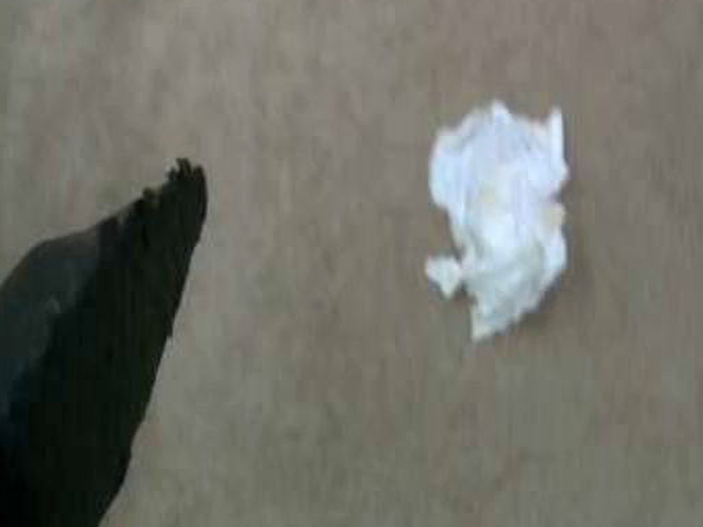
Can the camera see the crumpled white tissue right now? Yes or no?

yes

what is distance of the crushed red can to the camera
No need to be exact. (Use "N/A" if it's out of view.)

N/A

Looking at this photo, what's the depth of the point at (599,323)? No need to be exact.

About 0.38m.

